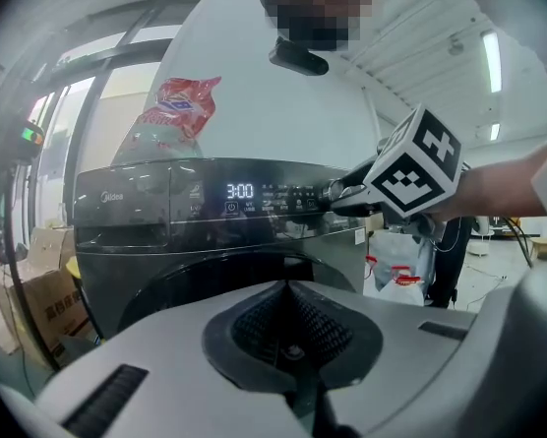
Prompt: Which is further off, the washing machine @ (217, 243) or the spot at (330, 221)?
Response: spot at (330, 221)

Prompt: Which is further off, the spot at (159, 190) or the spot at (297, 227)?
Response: spot at (297, 227)

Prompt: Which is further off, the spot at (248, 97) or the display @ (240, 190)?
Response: spot at (248, 97)

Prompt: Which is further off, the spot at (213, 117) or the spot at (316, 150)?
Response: spot at (316, 150)

